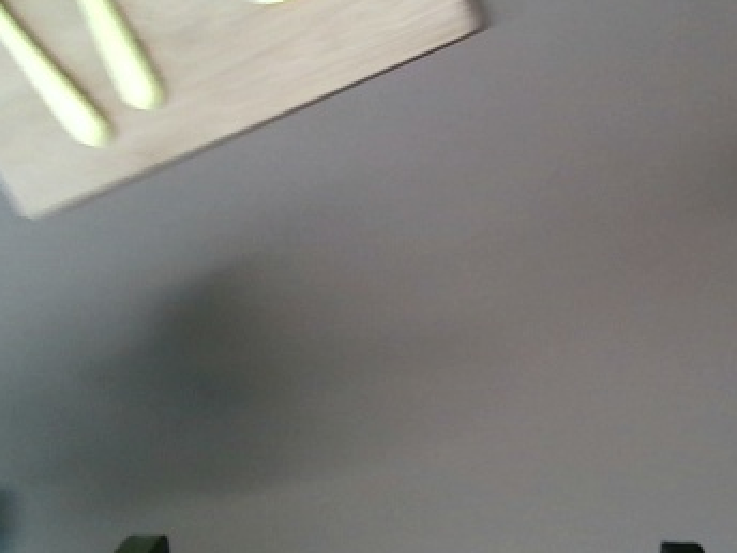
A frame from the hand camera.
What's the distance from my viewpoint to point 380,476? Measure in centimetres. A rough figure will do. Spell it out.
Answer: Fifty-eight centimetres
Estimate depth: point 461,532. Measure in centimetres. A rough figure will do. Spell it out.
Answer: Fifty-eight centimetres
Does point 200,290 lie beyond 43 centimetres of the camera?
Answer: Yes
What's the camera's distance to point 172,183? Measure in centimetres. A rough figure will do. Spell it out.
Answer: Fifty-four centimetres
Is the separation between point 108,110 and the camera under 30 centimetres?
Answer: No
How far away does point 361,260 sit from the point where this was shot? Measure in centimetres. A rough figure will do. Spell it out.
Answer: Fifty-one centimetres
what depth is point 7,50 at
Measure in centimetres. A rough figure will do. Spell it out.
Answer: Fifty-three centimetres
